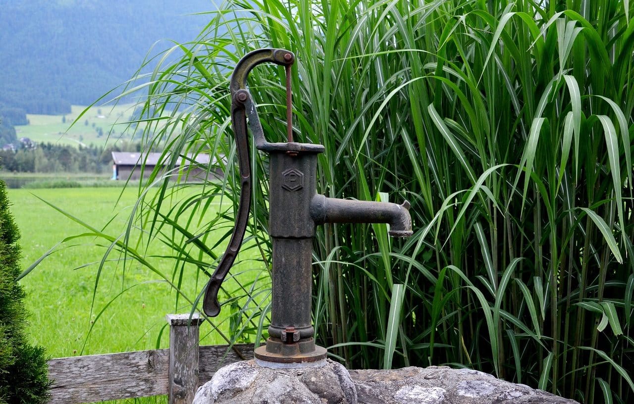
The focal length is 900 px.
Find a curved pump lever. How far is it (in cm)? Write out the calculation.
Pixel: (244, 160)
Edge pixels: (214, 316), (261, 50)
Size in the image = √((261 - 214)² + (316 - 50)²) = 270 px
Actual size ≈ 59.0 cm
Depth = focal length × actual size / size in the image = 900 × 59.0 / 270 = 196.7 cm
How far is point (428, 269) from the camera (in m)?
2.486
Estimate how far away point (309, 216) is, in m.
1.965
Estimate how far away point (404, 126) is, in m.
2.467
